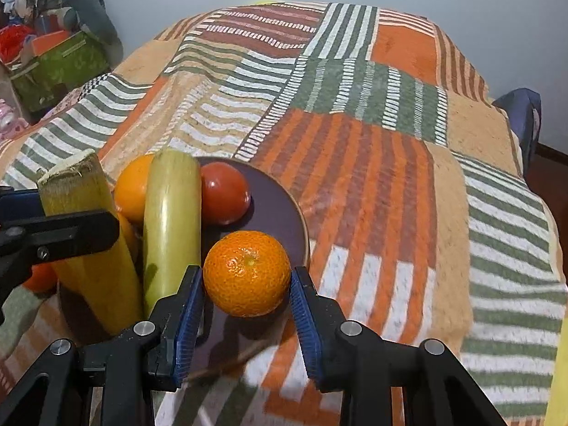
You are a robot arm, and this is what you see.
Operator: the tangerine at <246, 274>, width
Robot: Around 3.6 cm across.
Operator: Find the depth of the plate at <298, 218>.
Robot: It's roughly 19.7 cm from the lens.
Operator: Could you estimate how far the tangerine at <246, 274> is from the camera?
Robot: Around 10.6 cm.
